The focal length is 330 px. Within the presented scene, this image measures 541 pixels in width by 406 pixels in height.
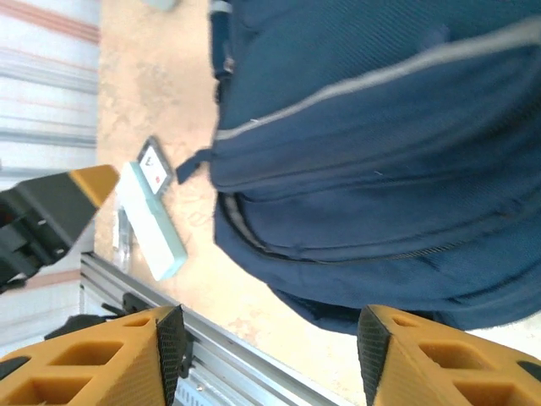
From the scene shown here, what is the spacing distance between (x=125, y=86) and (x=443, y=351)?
0.63m

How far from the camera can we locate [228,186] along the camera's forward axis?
235 mm

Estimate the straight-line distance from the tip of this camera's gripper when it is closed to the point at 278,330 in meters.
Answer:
0.30

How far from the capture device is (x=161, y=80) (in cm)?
50.4

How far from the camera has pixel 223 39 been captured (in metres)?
0.33

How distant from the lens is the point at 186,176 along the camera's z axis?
46.7 centimetres

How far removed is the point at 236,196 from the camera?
10.11 inches

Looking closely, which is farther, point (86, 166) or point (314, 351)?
point (86, 166)

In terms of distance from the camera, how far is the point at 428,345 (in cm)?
7.1

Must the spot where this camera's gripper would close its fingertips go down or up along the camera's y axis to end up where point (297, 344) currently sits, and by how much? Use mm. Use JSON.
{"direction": "down", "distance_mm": 120}

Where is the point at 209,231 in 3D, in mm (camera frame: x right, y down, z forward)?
(-85, 40, 449)

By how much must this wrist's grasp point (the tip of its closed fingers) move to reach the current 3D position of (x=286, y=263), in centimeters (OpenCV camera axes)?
(0.9, 0.3, 11.7)

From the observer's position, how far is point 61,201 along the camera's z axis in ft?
0.79

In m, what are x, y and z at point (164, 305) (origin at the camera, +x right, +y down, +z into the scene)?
(-0.169, 0.162, 0.516)

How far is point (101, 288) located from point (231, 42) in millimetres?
579

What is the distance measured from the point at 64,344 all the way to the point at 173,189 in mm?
447

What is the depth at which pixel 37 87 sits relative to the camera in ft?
1.99

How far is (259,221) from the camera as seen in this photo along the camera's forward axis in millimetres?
231

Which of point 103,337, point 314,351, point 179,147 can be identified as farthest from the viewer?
point 179,147

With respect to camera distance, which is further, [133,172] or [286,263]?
[133,172]

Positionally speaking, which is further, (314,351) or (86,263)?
(86,263)

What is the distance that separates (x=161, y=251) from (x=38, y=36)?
1.534ft

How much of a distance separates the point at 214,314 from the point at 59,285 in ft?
1.50

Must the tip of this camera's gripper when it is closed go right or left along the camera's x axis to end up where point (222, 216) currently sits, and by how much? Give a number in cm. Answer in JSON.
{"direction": "left", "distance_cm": 3.9}

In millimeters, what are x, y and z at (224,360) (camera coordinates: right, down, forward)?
(-64, 213, 442)

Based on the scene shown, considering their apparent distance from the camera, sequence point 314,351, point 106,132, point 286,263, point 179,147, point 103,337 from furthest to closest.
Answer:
point 106,132, point 179,147, point 314,351, point 286,263, point 103,337

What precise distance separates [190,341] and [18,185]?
33.5 centimetres
